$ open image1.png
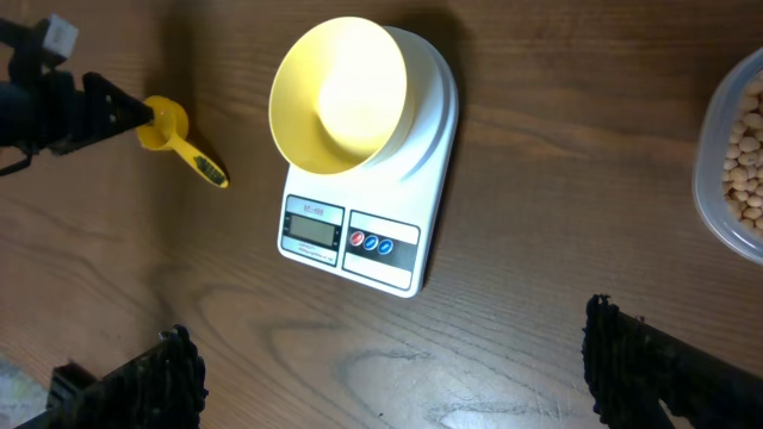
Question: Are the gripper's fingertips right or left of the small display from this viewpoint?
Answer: right

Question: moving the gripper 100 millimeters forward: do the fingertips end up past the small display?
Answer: no

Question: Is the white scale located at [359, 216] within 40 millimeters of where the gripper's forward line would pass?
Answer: no

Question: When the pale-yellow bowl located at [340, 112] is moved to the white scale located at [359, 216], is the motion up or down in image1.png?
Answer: down

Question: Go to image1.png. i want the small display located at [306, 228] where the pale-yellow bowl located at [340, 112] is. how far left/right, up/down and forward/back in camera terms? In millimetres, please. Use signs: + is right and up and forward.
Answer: 36, 100, -36

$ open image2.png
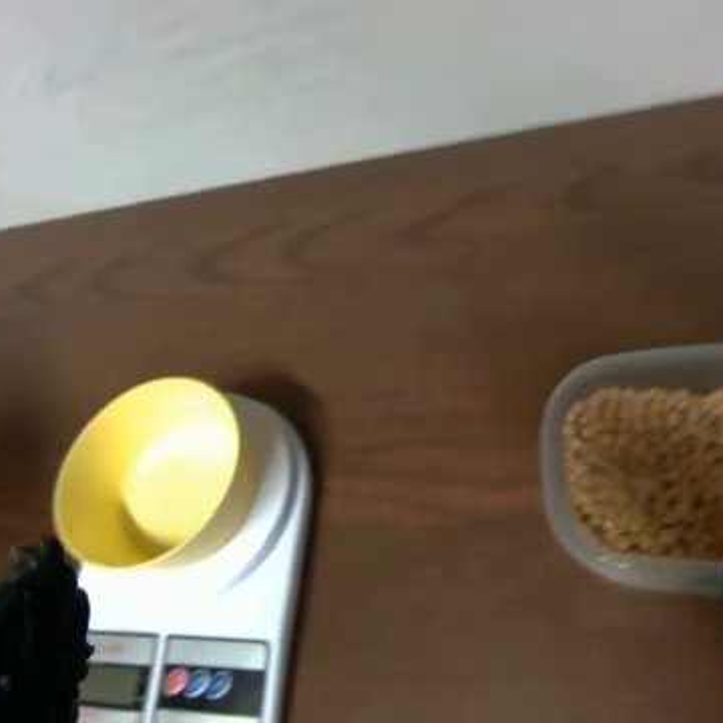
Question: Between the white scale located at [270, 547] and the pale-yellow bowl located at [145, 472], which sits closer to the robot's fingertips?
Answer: white scale

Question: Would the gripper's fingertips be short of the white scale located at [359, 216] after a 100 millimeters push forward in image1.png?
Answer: yes

